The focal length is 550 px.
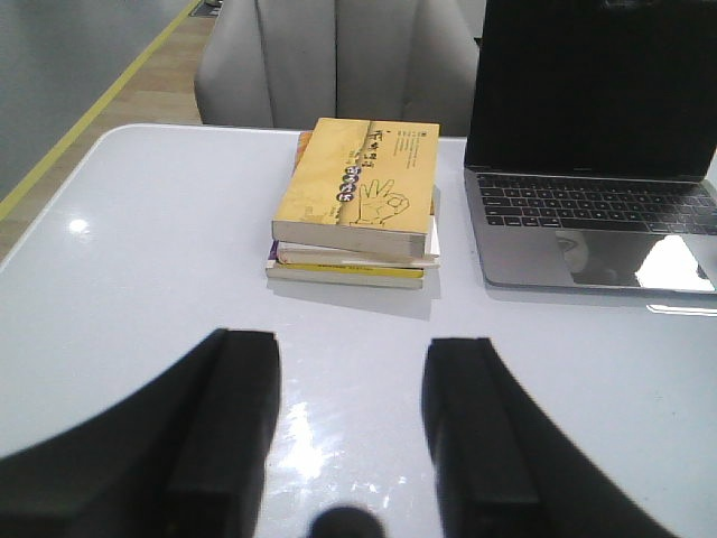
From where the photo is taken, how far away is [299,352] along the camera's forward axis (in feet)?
1.543

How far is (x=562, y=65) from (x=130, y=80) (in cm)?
255.1

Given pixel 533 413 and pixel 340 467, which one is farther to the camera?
pixel 340 467

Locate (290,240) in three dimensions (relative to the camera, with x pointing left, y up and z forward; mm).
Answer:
(65, 4, 520)

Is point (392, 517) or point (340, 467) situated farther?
point (340, 467)

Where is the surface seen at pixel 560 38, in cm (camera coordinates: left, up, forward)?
(-22.2, 22.7, 61.2)

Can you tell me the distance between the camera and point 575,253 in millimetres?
568

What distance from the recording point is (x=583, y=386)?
0.454m

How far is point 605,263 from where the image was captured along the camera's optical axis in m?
0.557

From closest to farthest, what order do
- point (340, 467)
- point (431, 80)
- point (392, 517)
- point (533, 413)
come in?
point (533, 413), point (392, 517), point (340, 467), point (431, 80)

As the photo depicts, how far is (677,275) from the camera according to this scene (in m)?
0.548

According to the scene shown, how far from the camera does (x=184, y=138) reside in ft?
2.419

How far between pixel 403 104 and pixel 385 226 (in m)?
0.580

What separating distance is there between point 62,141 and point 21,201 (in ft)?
1.325

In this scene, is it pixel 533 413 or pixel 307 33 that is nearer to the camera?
pixel 533 413

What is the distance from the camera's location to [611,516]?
0.066 metres

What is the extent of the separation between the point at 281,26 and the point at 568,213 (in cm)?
59.5

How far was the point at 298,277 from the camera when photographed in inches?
20.99

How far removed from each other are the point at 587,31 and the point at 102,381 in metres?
0.593

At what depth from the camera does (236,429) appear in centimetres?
8.3

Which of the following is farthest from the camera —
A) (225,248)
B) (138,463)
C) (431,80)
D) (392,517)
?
(431,80)

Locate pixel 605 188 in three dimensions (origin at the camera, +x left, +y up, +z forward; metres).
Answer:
(-0.296, 0.066, 0.665)

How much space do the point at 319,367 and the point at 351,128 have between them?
304mm
